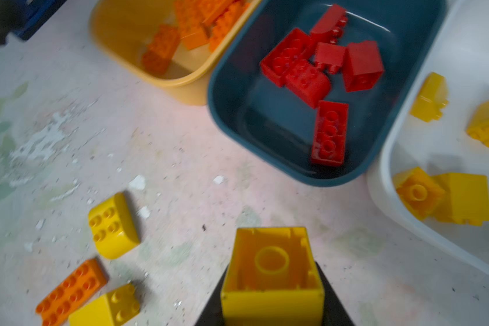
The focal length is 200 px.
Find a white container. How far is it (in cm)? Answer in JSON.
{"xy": [487, 53], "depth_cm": 23.3}
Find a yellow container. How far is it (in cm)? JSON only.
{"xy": [134, 7], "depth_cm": 25.0}
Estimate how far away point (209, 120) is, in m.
0.253
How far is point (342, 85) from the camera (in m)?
0.247
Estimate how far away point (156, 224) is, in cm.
22.7
